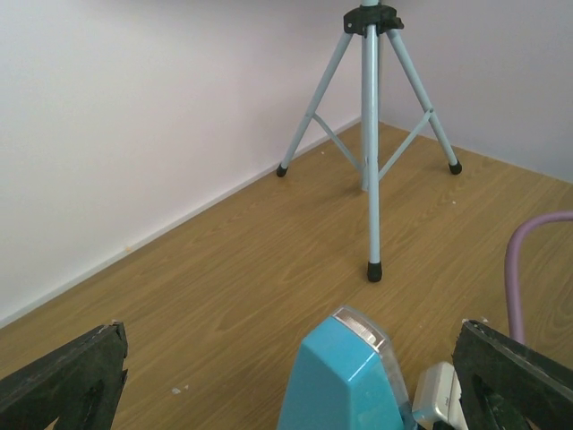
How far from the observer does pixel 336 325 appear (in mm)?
206

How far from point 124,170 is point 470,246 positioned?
1.717ft

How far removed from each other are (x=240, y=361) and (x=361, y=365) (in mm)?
251

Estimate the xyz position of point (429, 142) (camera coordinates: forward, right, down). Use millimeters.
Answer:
(714, 294, -155)

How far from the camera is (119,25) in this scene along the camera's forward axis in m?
0.452

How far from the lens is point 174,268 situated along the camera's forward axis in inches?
20.94

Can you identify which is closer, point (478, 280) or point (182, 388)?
point (182, 388)

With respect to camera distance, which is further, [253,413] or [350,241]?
[350,241]

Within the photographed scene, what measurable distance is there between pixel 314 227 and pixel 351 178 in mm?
147

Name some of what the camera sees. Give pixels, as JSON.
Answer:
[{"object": "purple cable", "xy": [511, 261]}]

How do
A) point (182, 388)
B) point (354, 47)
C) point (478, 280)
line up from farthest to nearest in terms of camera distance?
point (354, 47), point (478, 280), point (182, 388)

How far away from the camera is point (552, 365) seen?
6.6cm

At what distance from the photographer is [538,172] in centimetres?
64.2

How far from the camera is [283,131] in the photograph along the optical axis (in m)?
0.721

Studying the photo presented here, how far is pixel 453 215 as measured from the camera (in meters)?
0.545

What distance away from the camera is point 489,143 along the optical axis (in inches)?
27.07

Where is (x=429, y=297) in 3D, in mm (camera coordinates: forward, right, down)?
(437, 180, 99)

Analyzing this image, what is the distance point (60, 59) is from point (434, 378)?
0.521m
